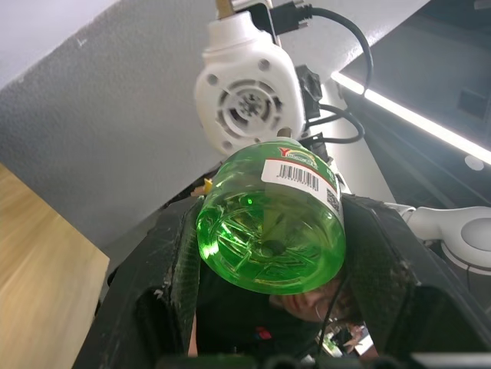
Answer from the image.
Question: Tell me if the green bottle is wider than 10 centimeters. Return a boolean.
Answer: false

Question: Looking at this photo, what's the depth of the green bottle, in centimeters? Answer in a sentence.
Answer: I'd estimate 8.6 centimeters.

